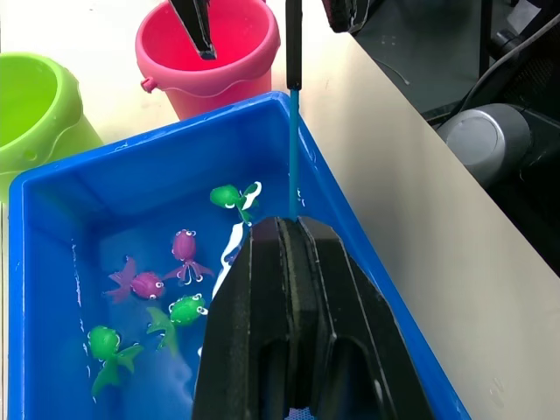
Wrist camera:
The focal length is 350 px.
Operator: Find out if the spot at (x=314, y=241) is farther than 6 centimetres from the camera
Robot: yes
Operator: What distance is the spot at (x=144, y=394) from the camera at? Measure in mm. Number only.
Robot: 202
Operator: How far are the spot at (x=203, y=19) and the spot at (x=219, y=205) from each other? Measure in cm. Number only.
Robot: 13.9
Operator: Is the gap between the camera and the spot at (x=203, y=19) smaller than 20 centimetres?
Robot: yes
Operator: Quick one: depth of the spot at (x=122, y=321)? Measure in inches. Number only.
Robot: 8.8
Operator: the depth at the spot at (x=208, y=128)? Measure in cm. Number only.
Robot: 22.9
